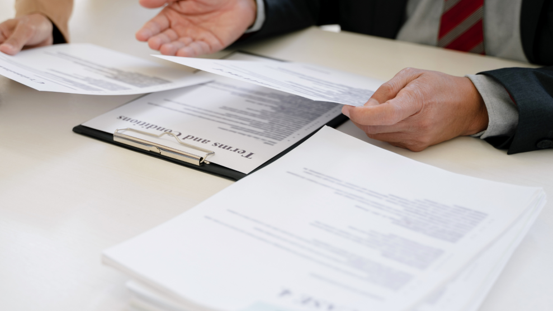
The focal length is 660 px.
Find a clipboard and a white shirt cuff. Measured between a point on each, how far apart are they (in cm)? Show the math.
Clipboard: pixel (181, 154), depth: about 54.4 cm
White shirt cuff: pixel (495, 107), depth: about 59.5 cm
Gap in the image plane: about 28.3 cm
Depth gap = 59.5 - 54.4 = 5.1 cm
Straight-line distance = sqrt(gap in the image plane^2 + depth gap^2) = sqrt(28.3^2 + 5.1^2) = 28.8 cm
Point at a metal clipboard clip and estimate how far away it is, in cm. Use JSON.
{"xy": [162, 148], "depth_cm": 55.1}
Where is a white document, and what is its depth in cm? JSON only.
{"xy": [69, 67], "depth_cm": 66.0}
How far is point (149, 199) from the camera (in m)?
0.495
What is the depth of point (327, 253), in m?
0.420
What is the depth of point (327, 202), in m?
0.469
